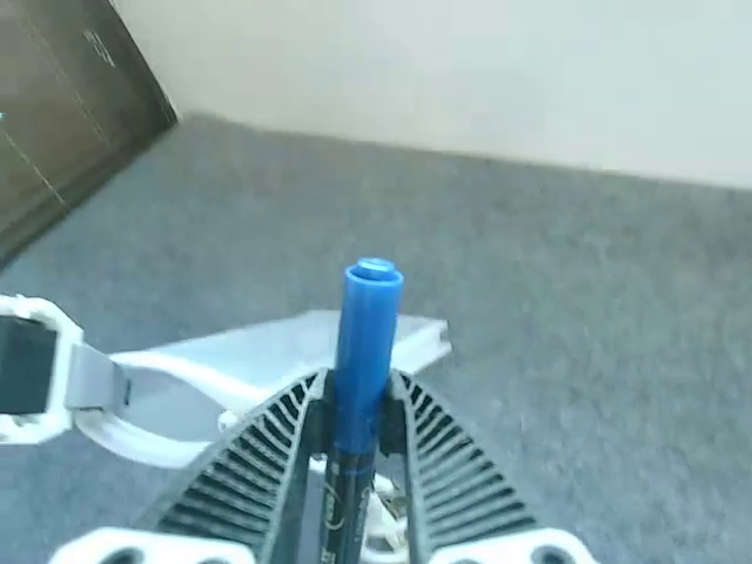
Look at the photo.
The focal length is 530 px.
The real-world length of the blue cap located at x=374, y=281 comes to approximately 4.7cm.
